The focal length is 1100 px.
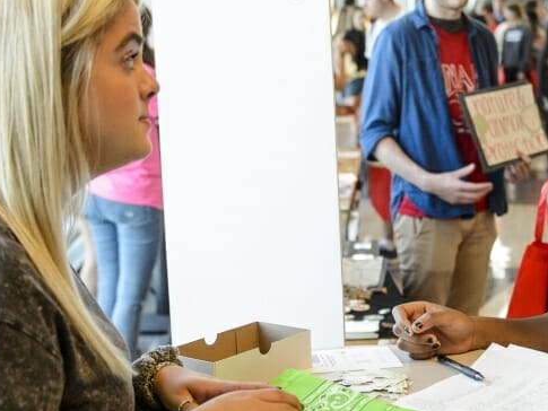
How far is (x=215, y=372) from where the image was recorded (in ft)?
5.03

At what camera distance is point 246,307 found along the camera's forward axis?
234 cm

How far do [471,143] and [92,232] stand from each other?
73.8 inches

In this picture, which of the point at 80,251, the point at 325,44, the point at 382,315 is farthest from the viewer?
the point at 80,251

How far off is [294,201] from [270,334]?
63 centimetres

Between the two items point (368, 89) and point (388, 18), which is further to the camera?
point (388, 18)

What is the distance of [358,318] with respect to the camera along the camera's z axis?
3333 mm

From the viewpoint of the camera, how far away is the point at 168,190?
7.65ft

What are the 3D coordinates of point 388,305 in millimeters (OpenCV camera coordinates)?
(371, 325, 3568)

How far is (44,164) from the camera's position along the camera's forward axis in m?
1.16

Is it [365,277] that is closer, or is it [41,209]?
[41,209]

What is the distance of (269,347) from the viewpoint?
167 cm

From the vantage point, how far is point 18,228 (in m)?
1.12

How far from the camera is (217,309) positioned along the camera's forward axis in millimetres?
2342

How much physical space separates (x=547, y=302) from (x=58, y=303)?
1.56 meters

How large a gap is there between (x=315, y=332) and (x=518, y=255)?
5307 mm

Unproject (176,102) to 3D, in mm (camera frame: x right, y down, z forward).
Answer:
(-198, -211, 2310)

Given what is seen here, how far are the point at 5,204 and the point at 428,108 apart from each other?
270cm

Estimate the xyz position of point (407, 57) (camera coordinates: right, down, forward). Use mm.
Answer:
(449, -500, 3730)

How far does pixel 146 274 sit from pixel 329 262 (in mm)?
2528

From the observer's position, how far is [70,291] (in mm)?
1144

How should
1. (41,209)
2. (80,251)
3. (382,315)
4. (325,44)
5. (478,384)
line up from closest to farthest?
(41,209)
(478,384)
(325,44)
(382,315)
(80,251)

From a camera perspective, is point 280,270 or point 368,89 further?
point 368,89
